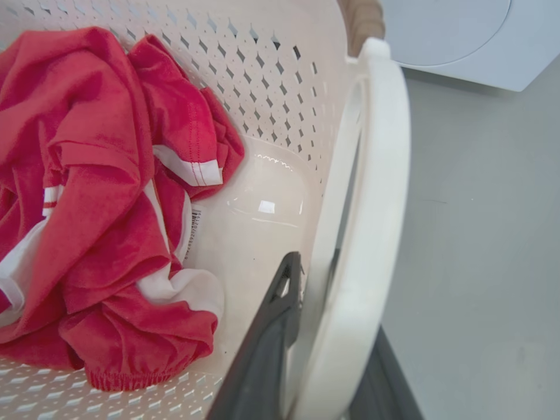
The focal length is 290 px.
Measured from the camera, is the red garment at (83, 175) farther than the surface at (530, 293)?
No.

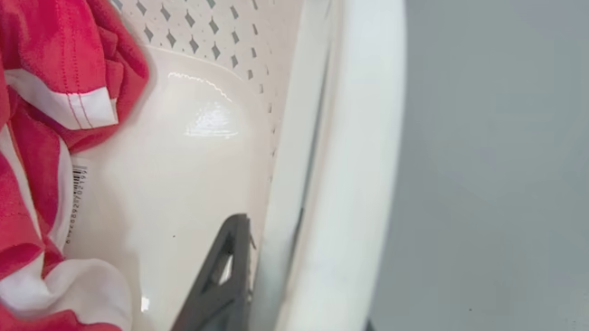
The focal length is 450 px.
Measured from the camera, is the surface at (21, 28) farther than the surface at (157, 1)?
No.

